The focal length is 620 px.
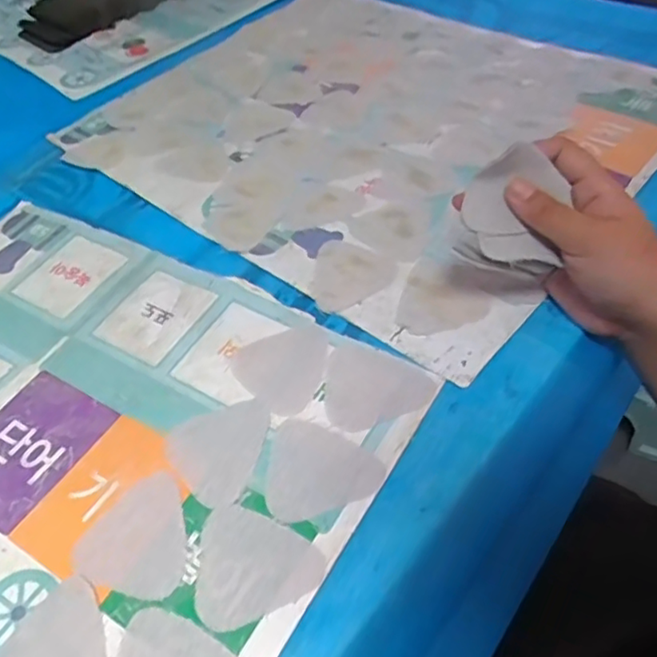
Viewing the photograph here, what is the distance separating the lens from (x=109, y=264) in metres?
0.456

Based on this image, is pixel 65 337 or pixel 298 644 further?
pixel 65 337

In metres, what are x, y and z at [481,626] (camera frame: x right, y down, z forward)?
(0.085, 0.165, 0.344)

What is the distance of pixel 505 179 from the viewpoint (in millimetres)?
357

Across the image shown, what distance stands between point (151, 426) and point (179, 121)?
1.087ft

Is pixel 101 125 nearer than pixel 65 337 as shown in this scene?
No

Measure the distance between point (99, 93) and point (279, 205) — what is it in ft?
0.932

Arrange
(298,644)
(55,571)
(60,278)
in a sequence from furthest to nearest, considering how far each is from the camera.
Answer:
(60,278) > (55,571) > (298,644)

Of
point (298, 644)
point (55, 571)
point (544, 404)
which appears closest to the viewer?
point (298, 644)

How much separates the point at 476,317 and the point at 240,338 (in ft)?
0.499

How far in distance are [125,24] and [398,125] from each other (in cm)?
40.5

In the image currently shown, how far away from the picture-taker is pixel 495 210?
0.359 metres

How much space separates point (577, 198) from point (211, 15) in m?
0.537

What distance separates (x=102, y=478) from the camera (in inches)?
13.64

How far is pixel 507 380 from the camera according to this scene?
1.198ft

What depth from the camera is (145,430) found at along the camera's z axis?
0.362 metres

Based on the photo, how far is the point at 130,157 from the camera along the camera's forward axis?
0.546 metres

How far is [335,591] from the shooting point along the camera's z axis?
0.294 m

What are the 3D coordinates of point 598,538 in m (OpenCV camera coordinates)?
(0.196, 0.153, 0.452)

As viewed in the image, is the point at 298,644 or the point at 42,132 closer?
the point at 298,644

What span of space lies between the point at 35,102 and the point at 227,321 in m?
0.386

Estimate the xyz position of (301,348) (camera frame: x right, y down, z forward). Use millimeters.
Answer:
(-17, 13, 393)

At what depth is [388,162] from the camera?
50.5 centimetres
